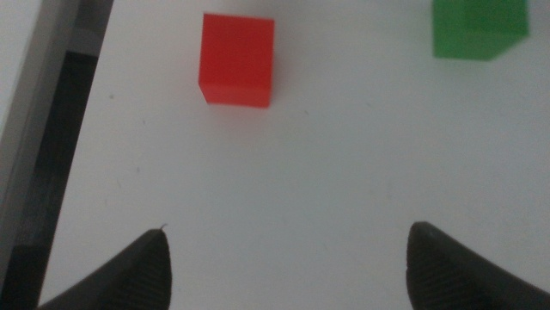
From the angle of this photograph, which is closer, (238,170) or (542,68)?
(238,170)

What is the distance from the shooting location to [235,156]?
315mm

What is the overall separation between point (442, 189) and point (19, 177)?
0.34 meters

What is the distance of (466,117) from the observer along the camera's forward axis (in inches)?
13.09

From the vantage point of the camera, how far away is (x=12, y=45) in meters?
0.31

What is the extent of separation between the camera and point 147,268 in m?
0.10

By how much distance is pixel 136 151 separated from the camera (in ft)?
1.02

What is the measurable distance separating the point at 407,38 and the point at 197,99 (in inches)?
7.45

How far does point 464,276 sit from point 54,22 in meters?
0.35

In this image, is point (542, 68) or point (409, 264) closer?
point (409, 264)

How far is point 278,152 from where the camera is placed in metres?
0.32

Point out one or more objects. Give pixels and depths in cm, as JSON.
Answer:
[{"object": "red cube", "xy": [238, 58], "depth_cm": 27.3}]

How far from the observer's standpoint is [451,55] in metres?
0.33

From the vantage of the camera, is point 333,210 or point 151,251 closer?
point 151,251

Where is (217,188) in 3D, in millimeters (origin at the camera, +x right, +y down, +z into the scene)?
(-45, 26, 311)

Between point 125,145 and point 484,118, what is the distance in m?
0.30

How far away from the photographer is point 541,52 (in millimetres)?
347

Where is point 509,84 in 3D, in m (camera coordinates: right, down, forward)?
(0.204, -0.061, 0.340)
